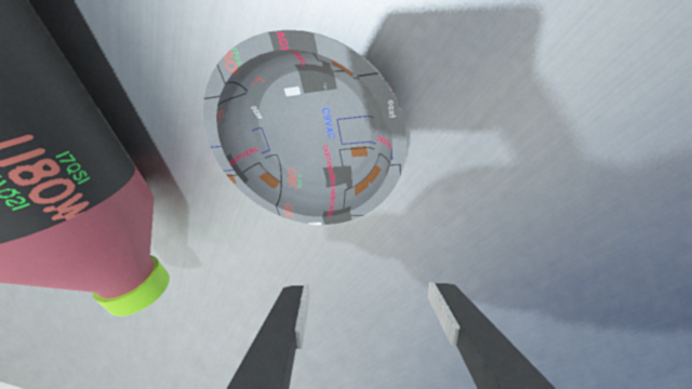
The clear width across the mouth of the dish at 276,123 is 60mm.
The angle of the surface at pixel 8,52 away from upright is 5 deg.
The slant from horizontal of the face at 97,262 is 62 deg.
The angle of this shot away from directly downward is 38 deg.
